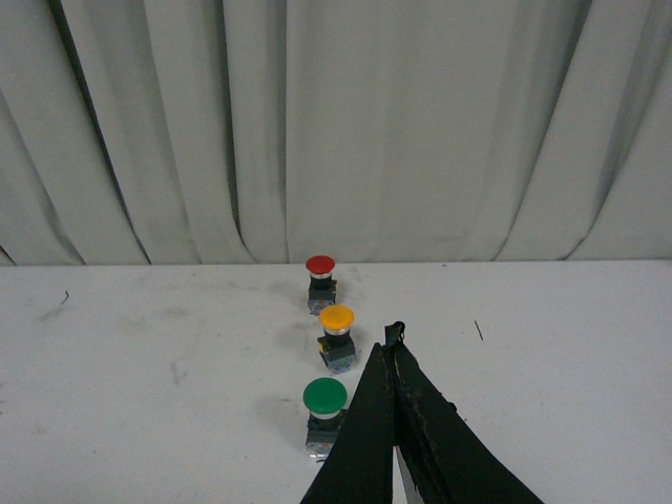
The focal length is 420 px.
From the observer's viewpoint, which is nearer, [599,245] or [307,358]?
[307,358]

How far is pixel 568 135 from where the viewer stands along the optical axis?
1.743 feet

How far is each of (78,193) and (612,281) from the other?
0.80 meters

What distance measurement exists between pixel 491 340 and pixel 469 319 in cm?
4.5

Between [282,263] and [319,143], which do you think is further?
[282,263]

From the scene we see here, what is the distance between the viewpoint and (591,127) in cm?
52.7

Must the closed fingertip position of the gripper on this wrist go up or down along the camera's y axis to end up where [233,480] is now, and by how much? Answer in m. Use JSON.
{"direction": "down", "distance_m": 0.179}

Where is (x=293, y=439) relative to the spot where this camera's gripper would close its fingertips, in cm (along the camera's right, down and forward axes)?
(-5.0, 15.7, 30.9)

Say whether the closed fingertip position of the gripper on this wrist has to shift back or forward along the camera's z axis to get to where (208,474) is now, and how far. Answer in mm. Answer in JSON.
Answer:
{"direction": "forward", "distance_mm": 280}

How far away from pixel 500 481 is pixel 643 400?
1.667ft

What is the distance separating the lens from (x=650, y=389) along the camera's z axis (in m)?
0.46

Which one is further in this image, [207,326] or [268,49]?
[207,326]

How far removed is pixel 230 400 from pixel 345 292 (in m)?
0.23

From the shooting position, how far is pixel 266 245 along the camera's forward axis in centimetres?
65.3

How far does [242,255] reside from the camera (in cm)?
66.6

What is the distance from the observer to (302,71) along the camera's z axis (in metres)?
0.49

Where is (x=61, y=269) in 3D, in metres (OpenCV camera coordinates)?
(-0.448, 0.020, 0.675)

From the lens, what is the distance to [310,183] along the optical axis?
22.79 inches

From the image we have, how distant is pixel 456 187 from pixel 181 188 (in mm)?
384

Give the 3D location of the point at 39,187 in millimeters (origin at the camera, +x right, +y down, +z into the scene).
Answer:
(-429, -101, 597)

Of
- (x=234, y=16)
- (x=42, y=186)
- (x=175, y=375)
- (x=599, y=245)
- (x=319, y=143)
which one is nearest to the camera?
(x=234, y=16)

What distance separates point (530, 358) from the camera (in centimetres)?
49.9

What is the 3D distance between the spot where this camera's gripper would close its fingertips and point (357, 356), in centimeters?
41.7

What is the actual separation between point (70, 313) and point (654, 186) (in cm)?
83.7

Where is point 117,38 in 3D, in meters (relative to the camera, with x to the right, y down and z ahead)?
(-0.251, -0.250, 0.473)

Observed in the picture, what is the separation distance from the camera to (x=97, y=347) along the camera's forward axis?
52.4 cm

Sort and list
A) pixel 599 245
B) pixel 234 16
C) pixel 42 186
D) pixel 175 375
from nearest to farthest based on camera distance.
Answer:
pixel 234 16 → pixel 175 375 → pixel 42 186 → pixel 599 245
